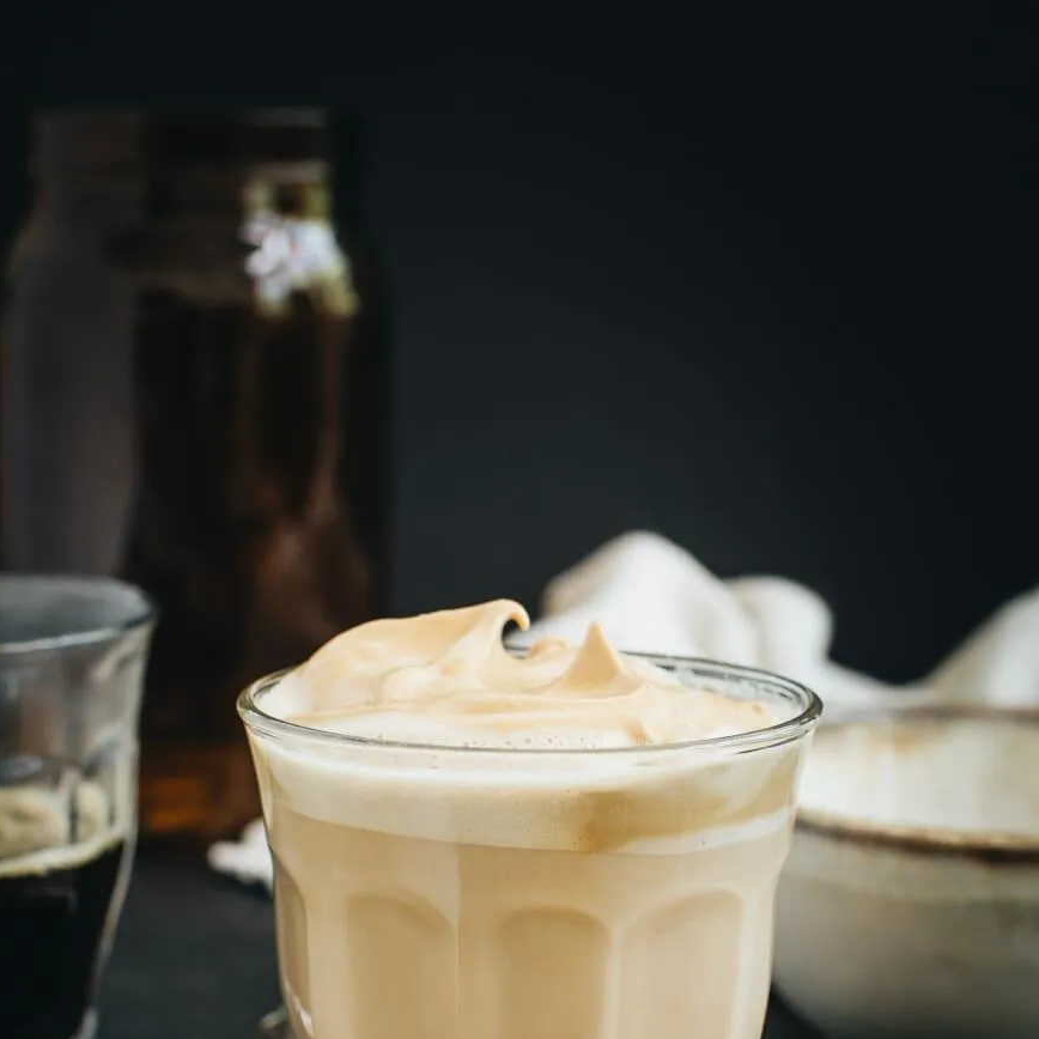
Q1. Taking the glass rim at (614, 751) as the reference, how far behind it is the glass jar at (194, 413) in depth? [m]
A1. Roughly 0.305 meters.

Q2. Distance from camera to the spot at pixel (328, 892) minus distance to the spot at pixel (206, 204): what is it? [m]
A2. Roughly -0.275 meters.

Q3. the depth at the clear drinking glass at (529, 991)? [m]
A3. Roughly 0.537 meters.

